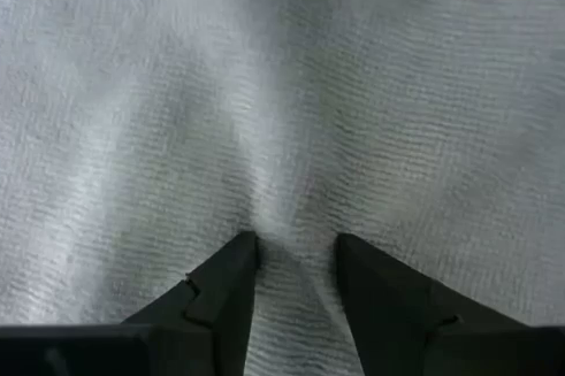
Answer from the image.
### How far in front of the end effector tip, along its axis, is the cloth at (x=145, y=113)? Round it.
0.01 meters

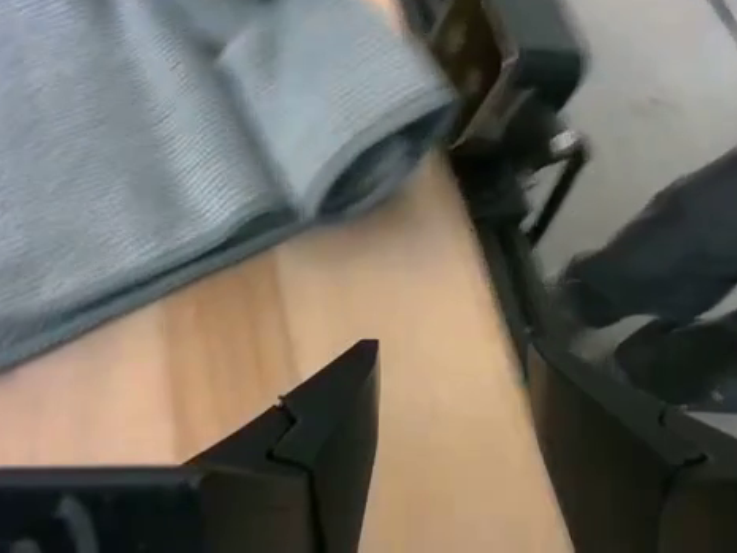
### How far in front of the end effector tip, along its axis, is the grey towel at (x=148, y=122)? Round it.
0.07 meters

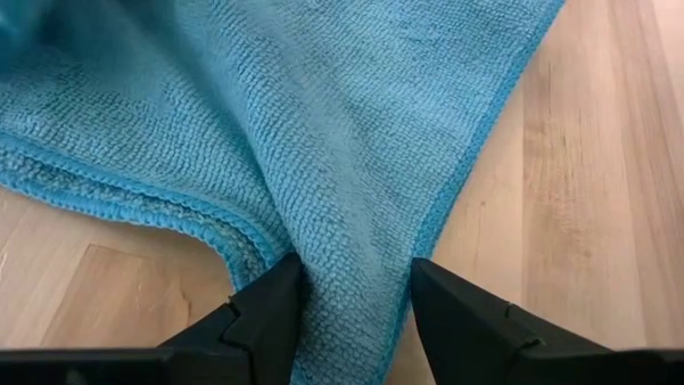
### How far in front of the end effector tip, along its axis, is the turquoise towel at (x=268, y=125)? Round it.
0.01 meters

